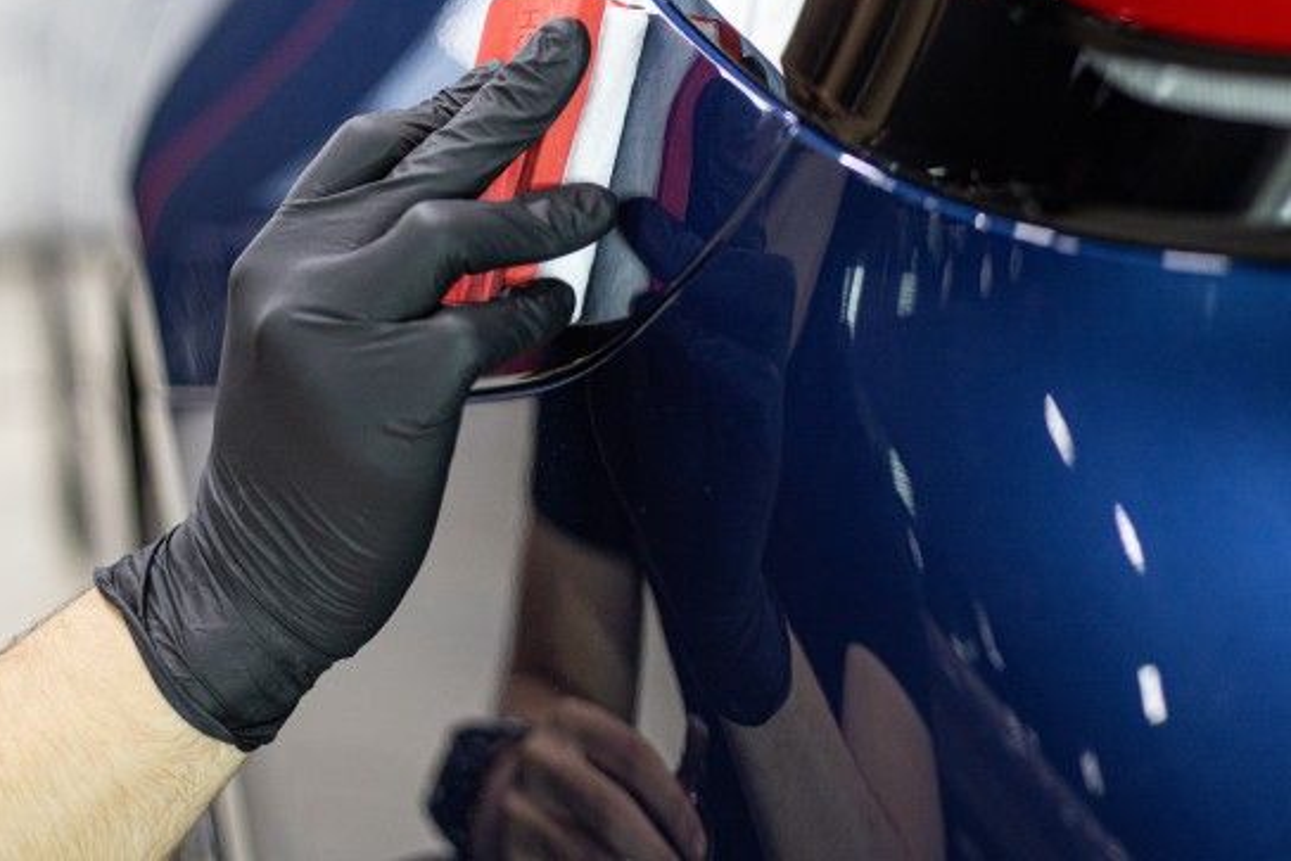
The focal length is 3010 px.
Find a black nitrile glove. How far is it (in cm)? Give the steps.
Pixel: (352, 392)
Opposite edges: (188, 719), (558, 22)
Span in the image = √((558 − 188)² + (719 − 22)²) = 789 px
Real span ≈ 20.0 cm
Distance from the camera = focal length × real span / span in the image = 3010 × 20.0 / 789 = 76.3 cm
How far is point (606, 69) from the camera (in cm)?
69.2
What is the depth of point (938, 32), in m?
0.625
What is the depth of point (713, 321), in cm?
66.3
